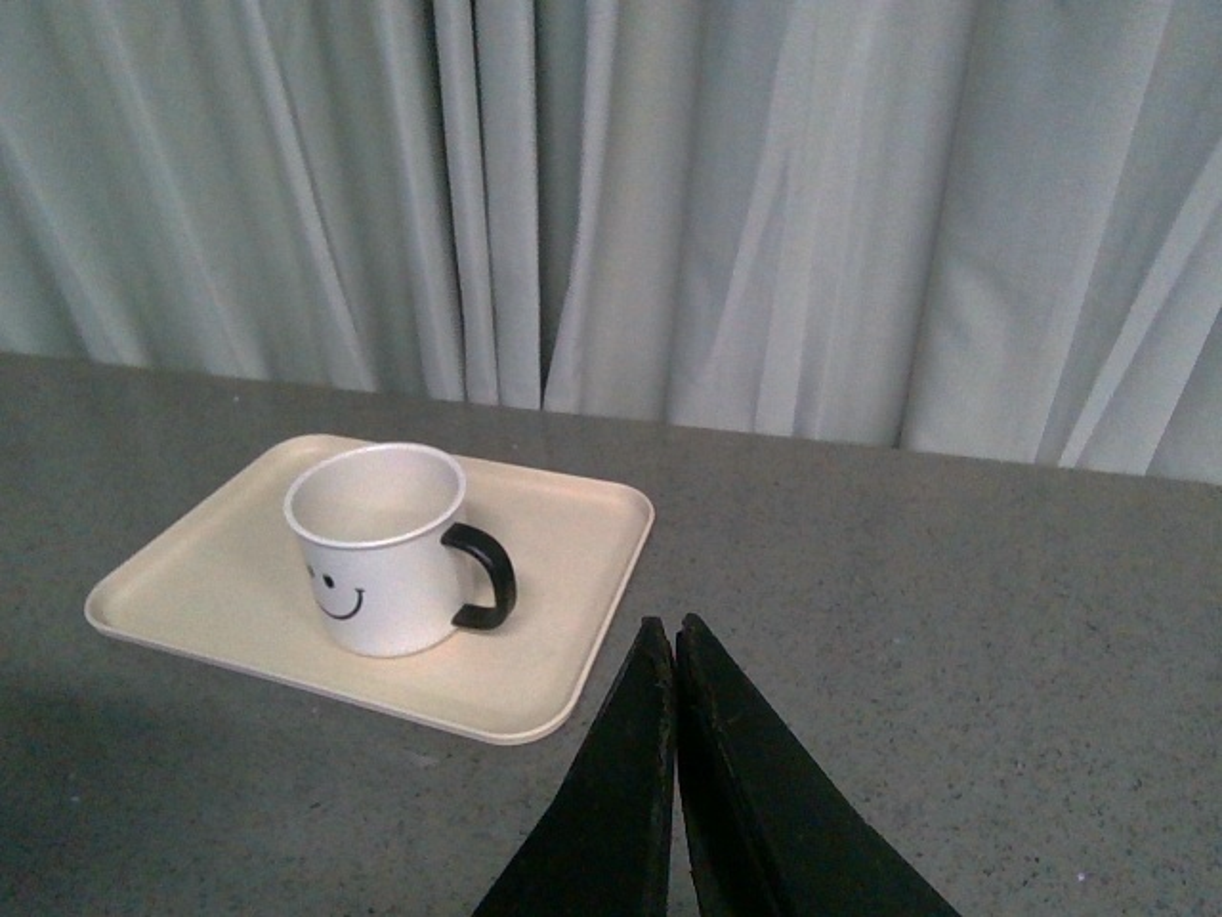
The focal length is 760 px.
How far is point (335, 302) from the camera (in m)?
0.643
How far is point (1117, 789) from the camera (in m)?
0.346
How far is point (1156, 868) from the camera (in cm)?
31.5
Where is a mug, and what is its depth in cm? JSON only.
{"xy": [373, 551], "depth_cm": 36.4}
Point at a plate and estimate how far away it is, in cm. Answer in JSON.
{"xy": [212, 575], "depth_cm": 47.9}
